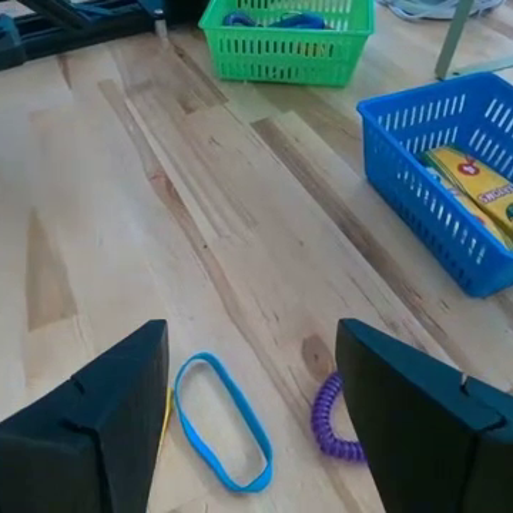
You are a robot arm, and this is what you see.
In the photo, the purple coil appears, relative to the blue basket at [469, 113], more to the left.
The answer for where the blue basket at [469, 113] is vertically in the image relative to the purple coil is up.
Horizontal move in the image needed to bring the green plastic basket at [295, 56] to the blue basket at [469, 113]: right.
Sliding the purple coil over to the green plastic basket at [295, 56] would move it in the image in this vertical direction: up.
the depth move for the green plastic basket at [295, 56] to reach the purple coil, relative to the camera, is closer
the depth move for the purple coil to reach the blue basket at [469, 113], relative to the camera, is farther
